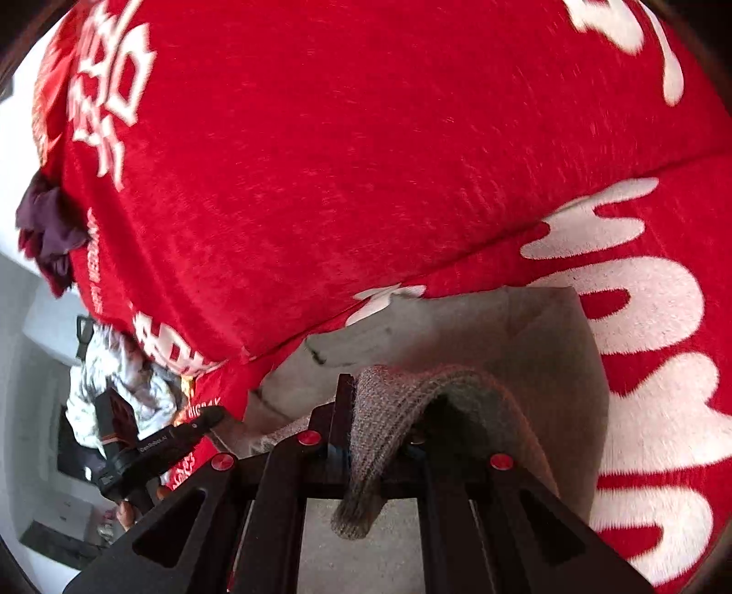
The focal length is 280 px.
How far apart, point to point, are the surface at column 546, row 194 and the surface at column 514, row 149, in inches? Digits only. 1.7
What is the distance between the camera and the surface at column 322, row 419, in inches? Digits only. 3.8
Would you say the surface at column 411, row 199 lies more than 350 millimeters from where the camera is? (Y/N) N.
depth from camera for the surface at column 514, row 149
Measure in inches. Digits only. 4.7
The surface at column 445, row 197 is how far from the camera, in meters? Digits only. 0.156
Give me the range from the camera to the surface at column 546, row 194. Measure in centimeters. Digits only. 14.2
